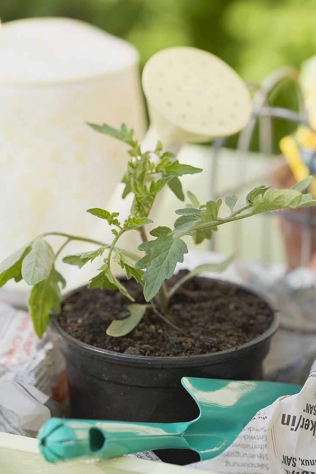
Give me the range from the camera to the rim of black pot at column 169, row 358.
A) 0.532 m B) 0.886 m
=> A)
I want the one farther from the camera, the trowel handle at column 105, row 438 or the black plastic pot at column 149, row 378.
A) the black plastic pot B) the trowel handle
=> A)
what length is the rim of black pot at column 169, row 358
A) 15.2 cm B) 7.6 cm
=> A)
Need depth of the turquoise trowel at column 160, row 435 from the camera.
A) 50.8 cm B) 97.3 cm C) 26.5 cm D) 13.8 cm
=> A)
